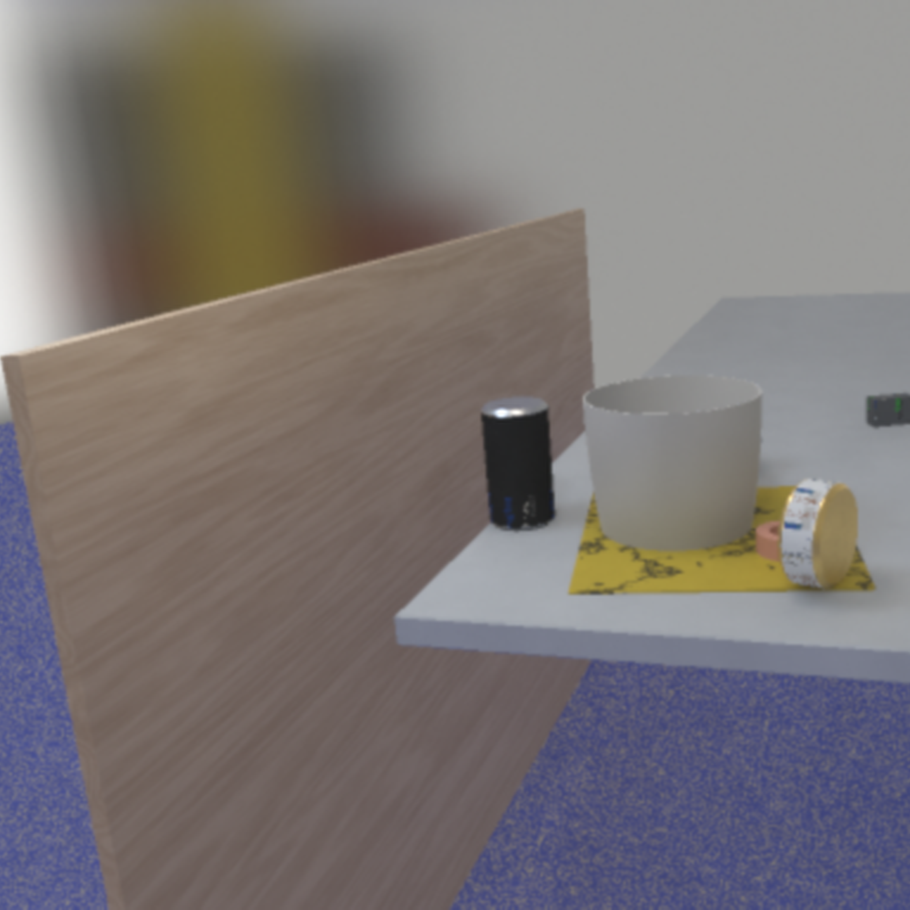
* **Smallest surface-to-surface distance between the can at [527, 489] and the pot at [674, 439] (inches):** 1.6
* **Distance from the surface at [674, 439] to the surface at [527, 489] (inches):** 6.9
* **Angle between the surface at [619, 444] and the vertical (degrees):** 2
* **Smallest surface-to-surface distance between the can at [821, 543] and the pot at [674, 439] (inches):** 3.3
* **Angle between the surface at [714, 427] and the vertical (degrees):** 1
